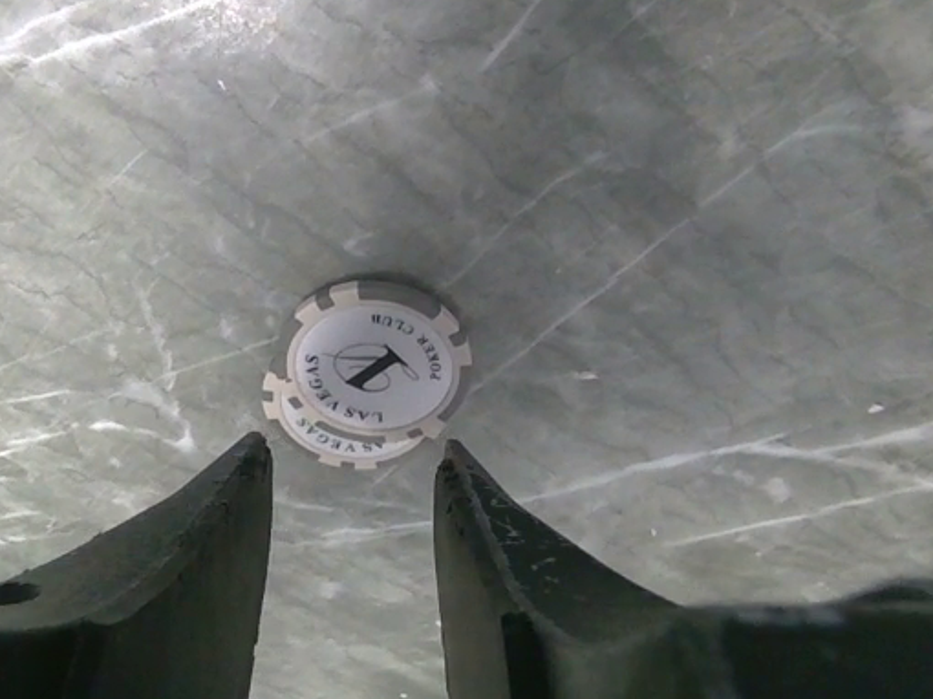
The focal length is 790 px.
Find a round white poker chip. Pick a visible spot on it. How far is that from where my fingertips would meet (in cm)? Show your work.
Where the fingertips would meet: pixel (353, 451), depth ≈ 14.9 cm
Round white poker chip: pixel (374, 361), depth ≈ 15.9 cm
Ahead = object depth − fingertip depth = 15.9 − 14.9 = 1.0 cm
Right of the fingertips ≈ 0.4 cm
Down from the fingertips ≈ -1.7 cm
Straight-line distance = √(ahead² + right² + down²) = √(1.0² + 0.4² + (-1.7)²) = 2.0 cm
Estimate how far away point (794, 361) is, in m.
0.16
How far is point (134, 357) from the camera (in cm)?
17.1
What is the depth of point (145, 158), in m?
0.14
